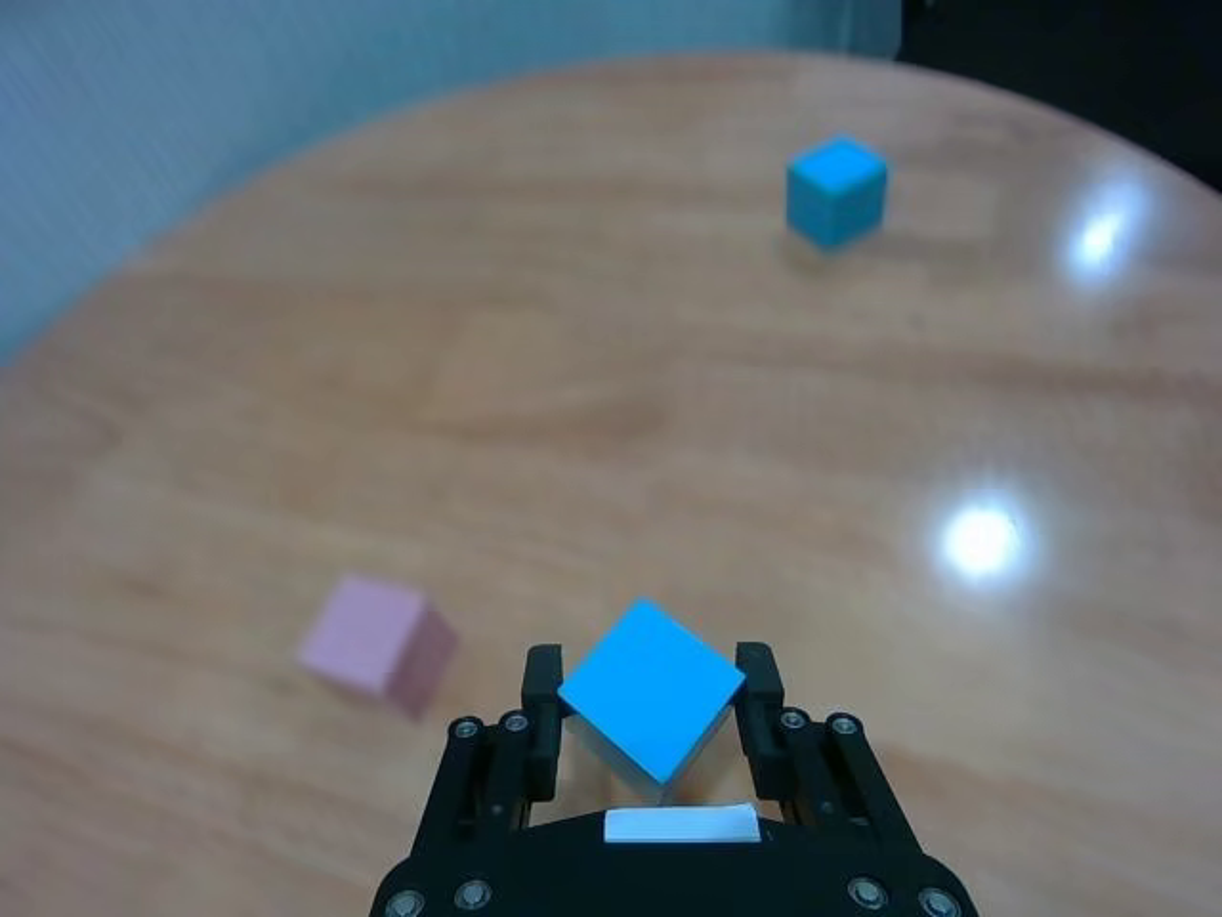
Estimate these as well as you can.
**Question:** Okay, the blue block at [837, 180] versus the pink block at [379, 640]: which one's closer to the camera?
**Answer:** the pink block

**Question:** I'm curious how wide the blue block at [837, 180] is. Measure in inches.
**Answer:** 1.6 inches

